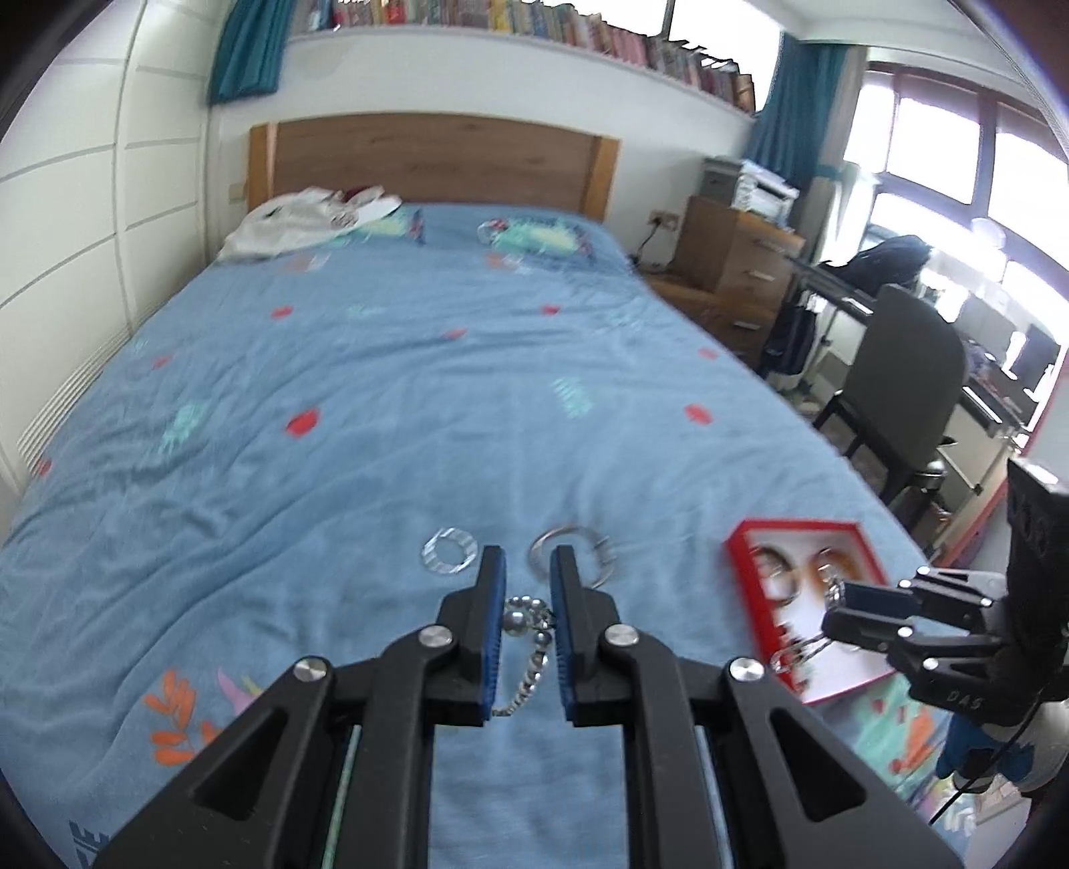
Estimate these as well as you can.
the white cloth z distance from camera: 101 centimetres
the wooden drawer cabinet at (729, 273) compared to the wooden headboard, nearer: The wooden headboard
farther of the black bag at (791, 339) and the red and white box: The black bag
